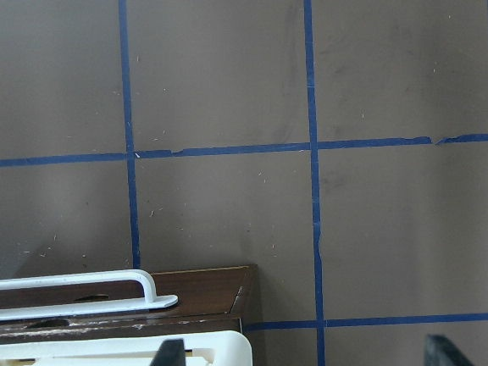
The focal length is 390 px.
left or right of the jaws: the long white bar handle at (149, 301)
left

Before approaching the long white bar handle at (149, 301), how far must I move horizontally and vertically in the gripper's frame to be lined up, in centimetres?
left by 12.7 centimetres and down by 5.2 centimetres

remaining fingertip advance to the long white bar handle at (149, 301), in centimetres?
about 19.5 centimetres

